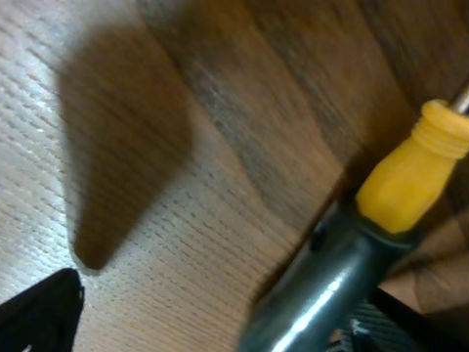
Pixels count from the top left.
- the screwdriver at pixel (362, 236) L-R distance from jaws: right by 3.1 centimetres
